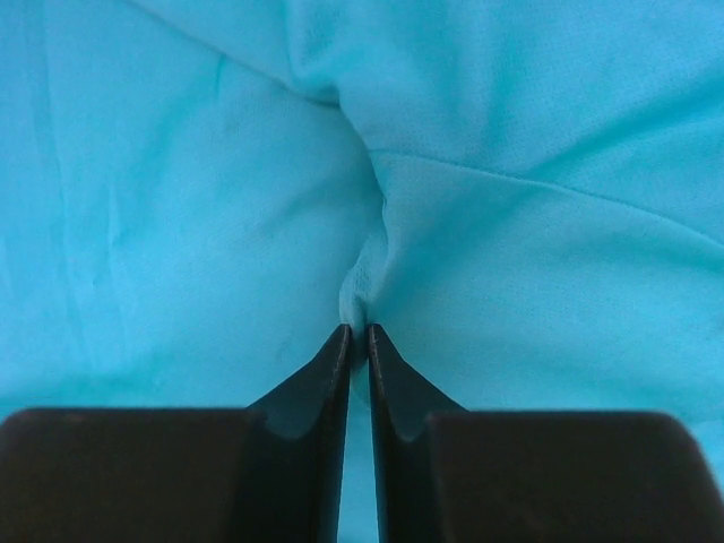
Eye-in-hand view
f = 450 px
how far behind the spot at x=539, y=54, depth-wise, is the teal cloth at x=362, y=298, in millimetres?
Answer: 31mm.
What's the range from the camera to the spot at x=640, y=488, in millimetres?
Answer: 30mm.
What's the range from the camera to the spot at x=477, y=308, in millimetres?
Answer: 161mm.
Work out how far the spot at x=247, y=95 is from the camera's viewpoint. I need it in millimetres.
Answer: 158mm.
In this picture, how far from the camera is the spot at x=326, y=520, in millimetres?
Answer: 89mm.
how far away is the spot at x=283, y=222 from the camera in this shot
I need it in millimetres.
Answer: 167mm.
